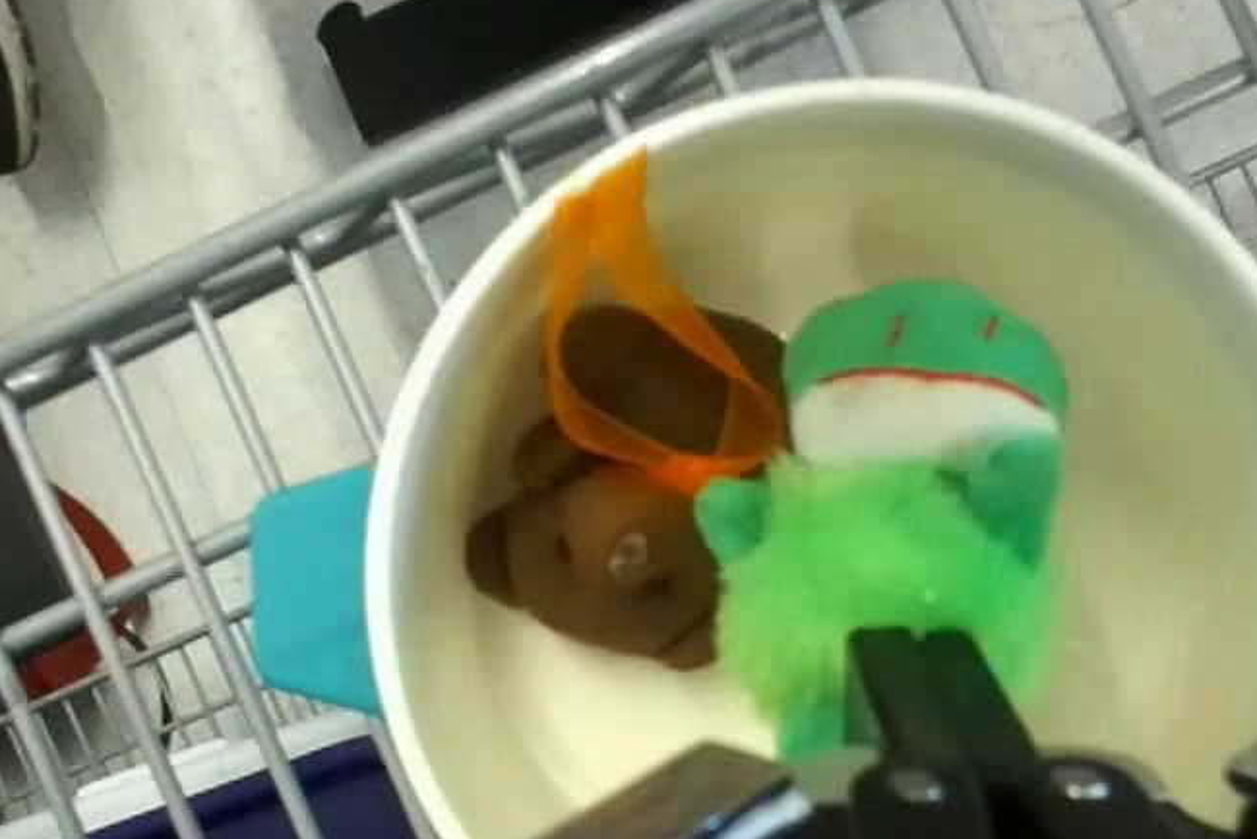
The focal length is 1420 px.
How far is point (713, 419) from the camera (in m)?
0.18
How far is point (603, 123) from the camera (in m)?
0.24
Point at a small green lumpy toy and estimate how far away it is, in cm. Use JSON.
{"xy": [880, 533], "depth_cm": 17.2}
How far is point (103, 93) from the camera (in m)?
0.94
